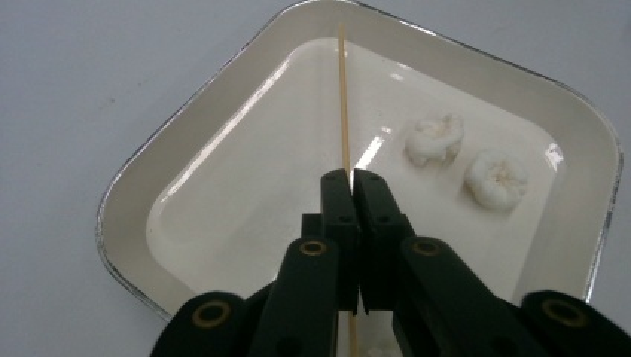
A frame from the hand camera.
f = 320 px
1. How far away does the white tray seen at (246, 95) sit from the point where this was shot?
14.7 cm
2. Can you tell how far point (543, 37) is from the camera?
16.9 cm
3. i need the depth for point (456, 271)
6.2 cm
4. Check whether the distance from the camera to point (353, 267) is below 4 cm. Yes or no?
no
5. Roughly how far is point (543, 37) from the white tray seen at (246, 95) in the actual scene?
15.7 cm
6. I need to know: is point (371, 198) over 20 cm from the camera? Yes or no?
no
